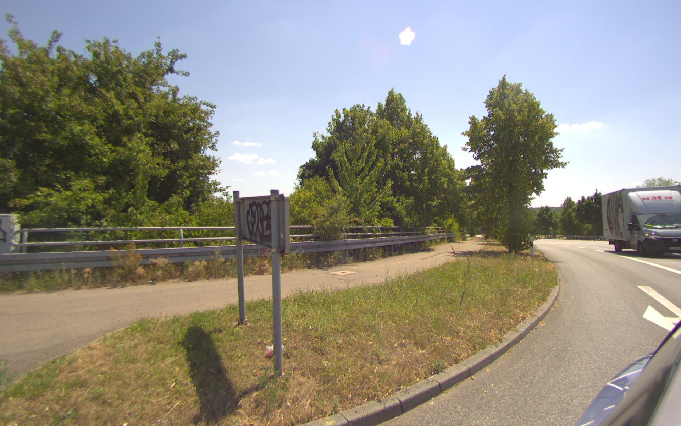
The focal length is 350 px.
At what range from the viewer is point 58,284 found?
639 centimetres

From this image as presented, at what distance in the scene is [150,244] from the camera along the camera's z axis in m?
7.87

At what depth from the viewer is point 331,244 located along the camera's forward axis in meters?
10.8

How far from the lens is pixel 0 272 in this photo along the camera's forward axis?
21.4 feet

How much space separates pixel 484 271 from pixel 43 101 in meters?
11.0

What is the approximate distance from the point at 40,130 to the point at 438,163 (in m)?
17.8

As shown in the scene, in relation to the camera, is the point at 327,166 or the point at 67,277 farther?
the point at 327,166

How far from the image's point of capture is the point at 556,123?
16471 mm

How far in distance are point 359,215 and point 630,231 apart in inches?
596

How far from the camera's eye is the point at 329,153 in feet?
53.8

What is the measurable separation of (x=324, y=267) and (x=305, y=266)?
1.73 ft

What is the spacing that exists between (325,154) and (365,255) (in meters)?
6.00

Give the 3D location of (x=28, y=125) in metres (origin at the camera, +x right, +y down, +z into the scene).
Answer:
(-7.11, -1.84, 8.13)

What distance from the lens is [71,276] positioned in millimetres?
6625

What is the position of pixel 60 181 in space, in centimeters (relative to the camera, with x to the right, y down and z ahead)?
(-622, -60, 796)

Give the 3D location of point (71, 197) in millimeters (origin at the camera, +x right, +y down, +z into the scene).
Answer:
(-5347, -228, 7109)

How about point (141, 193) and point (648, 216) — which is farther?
point (648, 216)

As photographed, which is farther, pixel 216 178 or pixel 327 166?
pixel 327 166

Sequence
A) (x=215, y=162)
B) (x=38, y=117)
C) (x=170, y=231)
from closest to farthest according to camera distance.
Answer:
(x=170, y=231) < (x=38, y=117) < (x=215, y=162)

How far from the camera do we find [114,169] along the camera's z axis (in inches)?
353

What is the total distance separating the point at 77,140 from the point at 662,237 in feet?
72.7

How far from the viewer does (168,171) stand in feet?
31.9

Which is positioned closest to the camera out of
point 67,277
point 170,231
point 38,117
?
point 67,277
